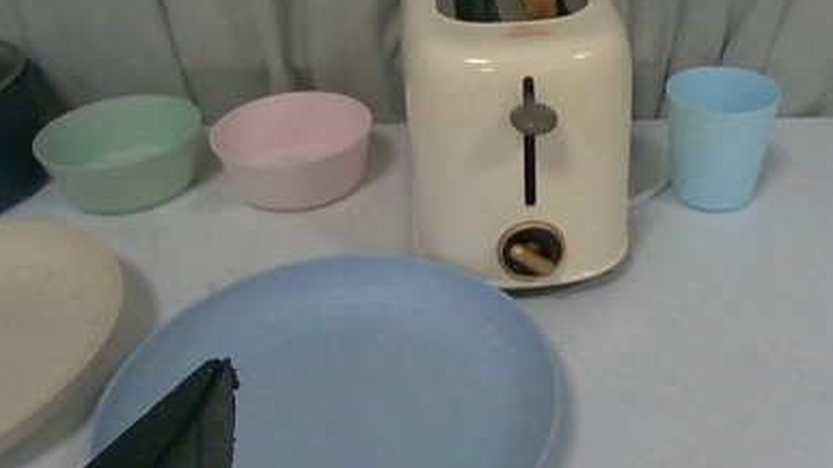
<question>To wedge a folded napkin into the gap between the toaster and the pale blue cup, which side of the toaster should it go against, from the camera's view: left or right?</question>
<answer>right</answer>
<question>If a marble started at the pale blue cup and rolled straight toward the left edge of the photo, would it cross the photo's centre line?</question>
<answer>yes</answer>
<question>Suppose you set the toaster and the pale blue cup one over the other. Which one could be fully concealed beneath the other, the pale blue cup or the toaster?</question>
<answer>the pale blue cup</answer>
<question>Is this statement true or false: the toaster is smaller than the pale blue cup in real life?</question>
<answer>false</answer>
